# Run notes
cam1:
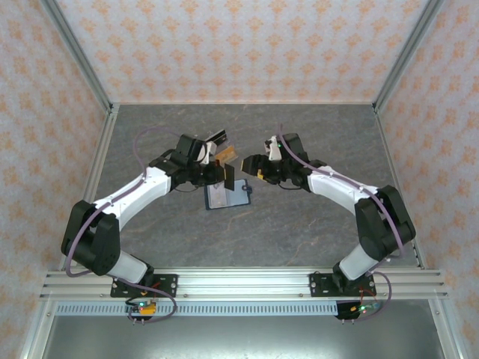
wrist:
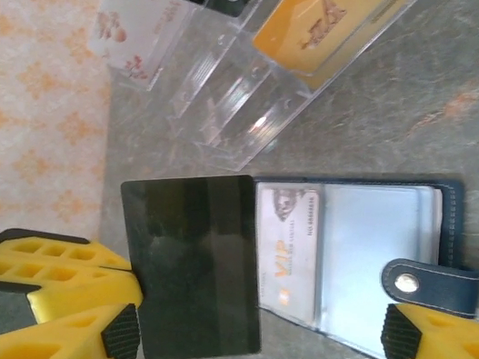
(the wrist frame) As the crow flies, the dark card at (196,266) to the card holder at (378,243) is ten centimetres.
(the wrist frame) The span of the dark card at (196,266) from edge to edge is five centimetres.
